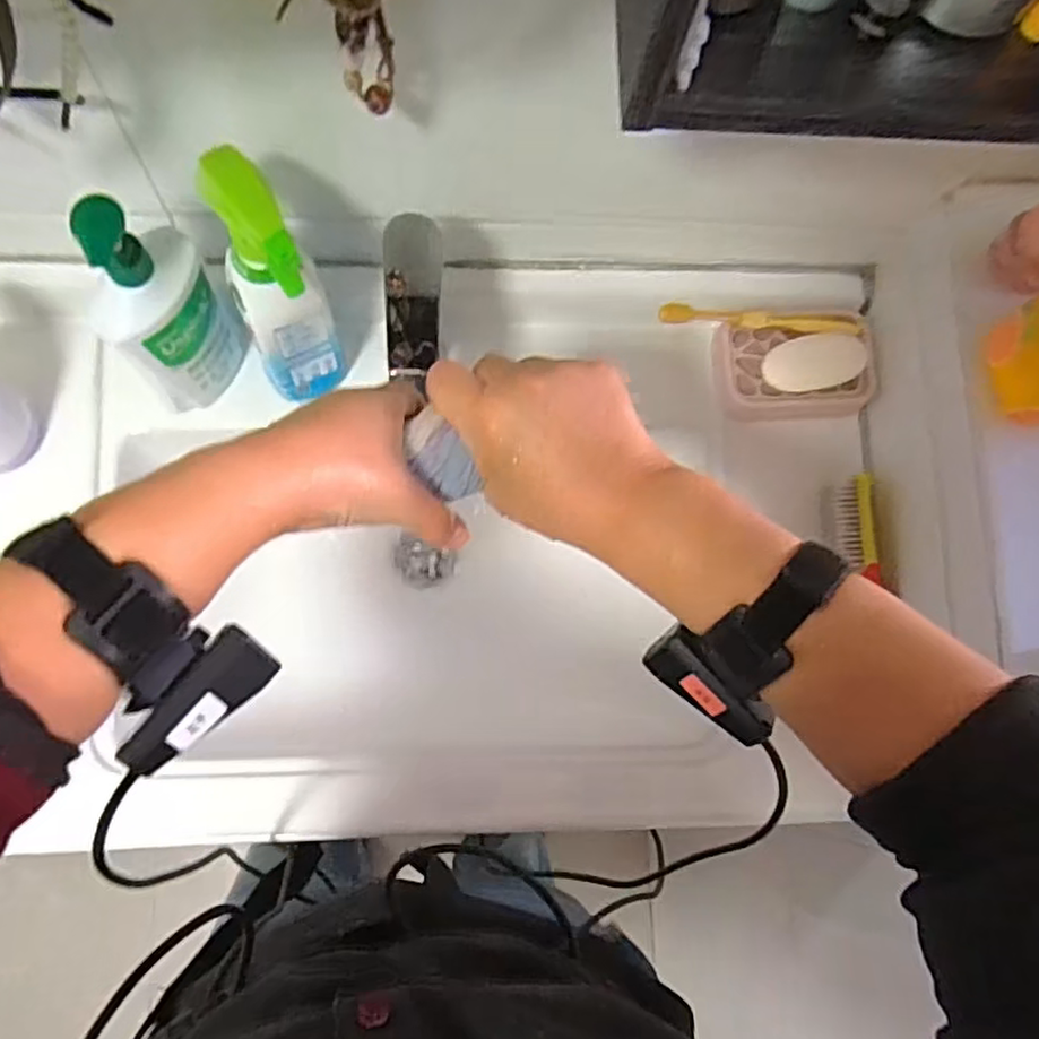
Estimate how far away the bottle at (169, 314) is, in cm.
56.2
